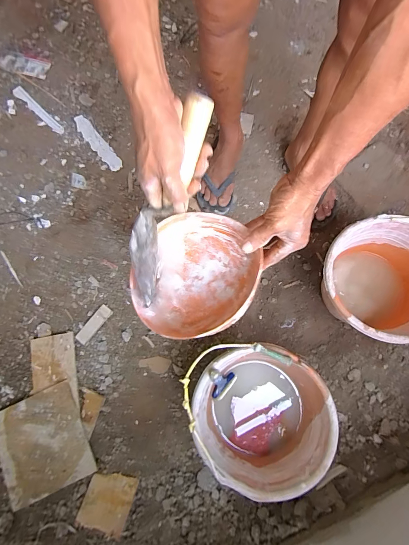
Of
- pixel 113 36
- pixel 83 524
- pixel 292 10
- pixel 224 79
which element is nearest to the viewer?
pixel 113 36

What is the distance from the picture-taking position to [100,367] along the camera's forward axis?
793 mm

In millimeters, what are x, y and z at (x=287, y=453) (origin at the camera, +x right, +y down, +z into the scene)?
(177, 387, 621)

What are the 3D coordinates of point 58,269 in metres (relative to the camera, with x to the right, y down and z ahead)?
(-0.424, -0.008, 0.840)

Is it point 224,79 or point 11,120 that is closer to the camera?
point 224,79

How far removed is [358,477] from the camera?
0.69 metres

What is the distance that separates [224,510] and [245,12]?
100.6 centimetres

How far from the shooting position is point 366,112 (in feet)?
0.98

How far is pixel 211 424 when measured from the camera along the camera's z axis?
2.095ft

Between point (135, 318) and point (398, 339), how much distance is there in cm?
62.9

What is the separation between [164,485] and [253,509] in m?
0.22

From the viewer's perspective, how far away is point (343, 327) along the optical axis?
77.9 centimetres

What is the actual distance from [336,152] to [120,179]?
0.71 metres

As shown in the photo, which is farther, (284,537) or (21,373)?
(21,373)

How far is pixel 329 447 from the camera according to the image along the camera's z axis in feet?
1.80

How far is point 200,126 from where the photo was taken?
0.34 metres

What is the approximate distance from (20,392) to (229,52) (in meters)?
0.95

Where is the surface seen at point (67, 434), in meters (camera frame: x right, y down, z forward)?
(-0.349, 0.413, 0.737)

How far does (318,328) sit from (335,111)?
59.9 centimetres

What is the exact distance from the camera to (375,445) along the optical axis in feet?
2.32

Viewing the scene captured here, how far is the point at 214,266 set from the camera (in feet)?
1.59

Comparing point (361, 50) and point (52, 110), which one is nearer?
point (361, 50)

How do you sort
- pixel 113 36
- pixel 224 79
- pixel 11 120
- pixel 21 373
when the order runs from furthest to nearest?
pixel 11 120
pixel 21 373
pixel 224 79
pixel 113 36
